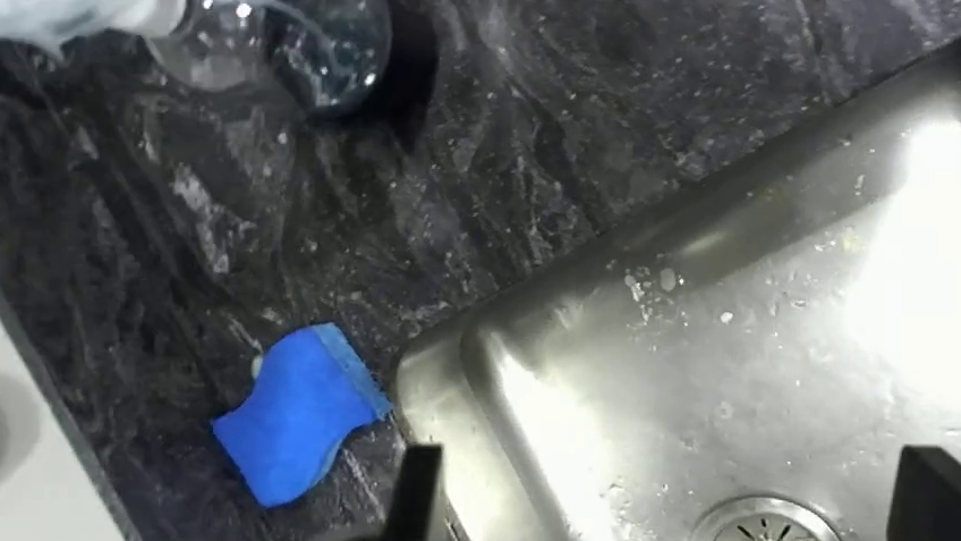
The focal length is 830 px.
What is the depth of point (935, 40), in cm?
35.5
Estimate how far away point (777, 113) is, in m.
0.387
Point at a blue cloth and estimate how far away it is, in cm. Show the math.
Position in the image: (314, 400)
Edges: (258, 373), (336, 453)
Size in the image = sqrt((336 - 258)^2 + (453 - 373)^2) = 112 px
Real size: about 6.8 cm
Distance = focal length * real size / size in the image = 830 * 6.8 / 112 = 50.4 cm
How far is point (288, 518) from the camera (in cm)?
55.7
